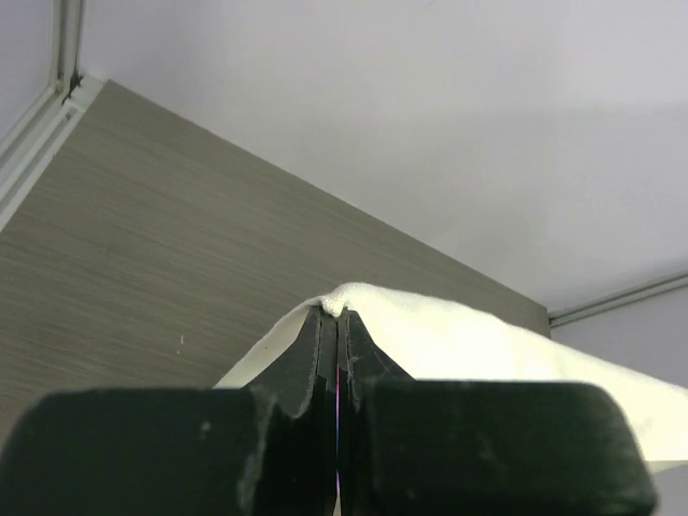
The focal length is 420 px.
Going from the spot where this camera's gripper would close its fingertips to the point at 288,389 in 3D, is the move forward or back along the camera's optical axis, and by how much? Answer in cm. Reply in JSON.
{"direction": "back", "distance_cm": 7.5}

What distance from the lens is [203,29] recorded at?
1.924 ft

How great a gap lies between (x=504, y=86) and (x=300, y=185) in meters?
0.39

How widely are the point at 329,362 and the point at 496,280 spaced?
3.298ft

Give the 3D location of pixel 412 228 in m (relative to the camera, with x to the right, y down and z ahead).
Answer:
(0.143, -0.068, 0.900)

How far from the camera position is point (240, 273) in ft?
2.15

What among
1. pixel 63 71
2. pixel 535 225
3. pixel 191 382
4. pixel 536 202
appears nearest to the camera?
pixel 191 382

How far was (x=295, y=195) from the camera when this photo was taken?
78.2 cm

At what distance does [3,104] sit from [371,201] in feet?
1.92

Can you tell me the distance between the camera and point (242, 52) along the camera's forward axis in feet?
2.00

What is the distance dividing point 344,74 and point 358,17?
0.09 meters

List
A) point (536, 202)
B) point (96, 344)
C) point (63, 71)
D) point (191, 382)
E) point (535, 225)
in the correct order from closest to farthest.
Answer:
1. point (96, 344)
2. point (191, 382)
3. point (63, 71)
4. point (536, 202)
5. point (535, 225)

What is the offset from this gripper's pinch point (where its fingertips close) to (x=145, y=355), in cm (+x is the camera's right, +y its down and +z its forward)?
(-25.1, 10.3, 38.6)

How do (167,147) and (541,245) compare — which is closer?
(167,147)

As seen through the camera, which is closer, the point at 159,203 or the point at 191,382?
the point at 191,382

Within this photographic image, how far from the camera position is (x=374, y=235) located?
0.85m

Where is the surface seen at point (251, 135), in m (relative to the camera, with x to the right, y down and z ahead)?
(-0.165, -0.218, 0.738)

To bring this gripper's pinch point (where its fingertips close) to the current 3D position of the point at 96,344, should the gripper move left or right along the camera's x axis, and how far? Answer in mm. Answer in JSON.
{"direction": "left", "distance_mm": 300}

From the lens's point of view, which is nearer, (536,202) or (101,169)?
(101,169)

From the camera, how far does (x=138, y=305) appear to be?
55.4 cm

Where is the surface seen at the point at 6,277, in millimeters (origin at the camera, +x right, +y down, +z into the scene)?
(-395, 20, 487)

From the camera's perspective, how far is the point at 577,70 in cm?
57.0

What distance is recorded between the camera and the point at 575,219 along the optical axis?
81.5 centimetres

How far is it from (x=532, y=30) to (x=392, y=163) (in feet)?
0.97

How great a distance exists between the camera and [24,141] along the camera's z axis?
587mm

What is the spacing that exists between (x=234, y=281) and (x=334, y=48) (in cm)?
36.7

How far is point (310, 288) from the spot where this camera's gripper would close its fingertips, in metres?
0.57
